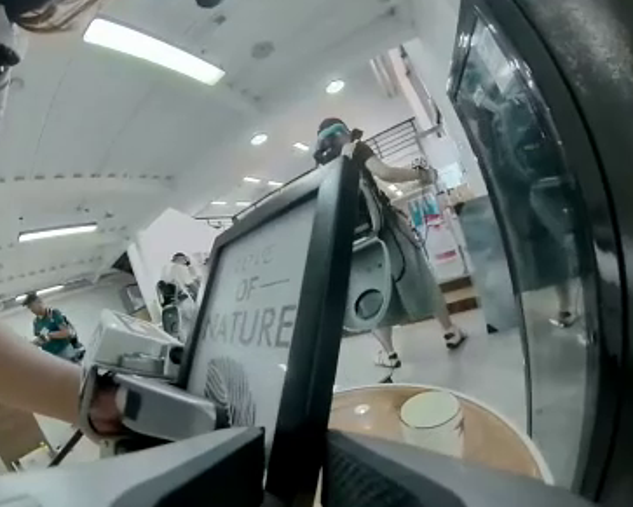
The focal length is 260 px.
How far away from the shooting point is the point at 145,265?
14.639 ft

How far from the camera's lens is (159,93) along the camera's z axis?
7.303ft

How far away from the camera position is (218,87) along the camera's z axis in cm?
244.2

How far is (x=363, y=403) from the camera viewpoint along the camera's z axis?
488 millimetres

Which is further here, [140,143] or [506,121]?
[140,143]

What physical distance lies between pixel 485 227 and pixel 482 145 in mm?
1026

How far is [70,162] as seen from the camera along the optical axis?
7.532 ft

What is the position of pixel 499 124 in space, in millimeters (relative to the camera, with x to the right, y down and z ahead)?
(321, -235, 405)

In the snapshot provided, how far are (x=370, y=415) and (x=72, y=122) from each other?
3265 mm

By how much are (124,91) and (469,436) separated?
3.163m

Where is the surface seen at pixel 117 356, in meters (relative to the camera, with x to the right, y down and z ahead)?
(-0.166, 0.081, 0.172)

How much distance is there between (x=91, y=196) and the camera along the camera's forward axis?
3.083 meters

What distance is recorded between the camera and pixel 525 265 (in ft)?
1.595

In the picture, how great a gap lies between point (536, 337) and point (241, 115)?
363.6 centimetres

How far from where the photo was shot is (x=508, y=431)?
10.73 inches

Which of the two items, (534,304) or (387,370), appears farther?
(387,370)

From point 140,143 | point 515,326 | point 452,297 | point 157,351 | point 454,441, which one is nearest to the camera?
point 157,351

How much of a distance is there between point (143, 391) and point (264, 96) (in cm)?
360.0

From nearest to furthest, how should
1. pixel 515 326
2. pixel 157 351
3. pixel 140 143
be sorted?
pixel 157 351 → pixel 515 326 → pixel 140 143

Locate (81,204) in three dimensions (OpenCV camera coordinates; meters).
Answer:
(-3.474, -0.870, 3.095)

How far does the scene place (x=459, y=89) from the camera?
0.510 meters

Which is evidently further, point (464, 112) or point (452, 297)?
point (452, 297)

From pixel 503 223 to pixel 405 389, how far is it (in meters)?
0.436
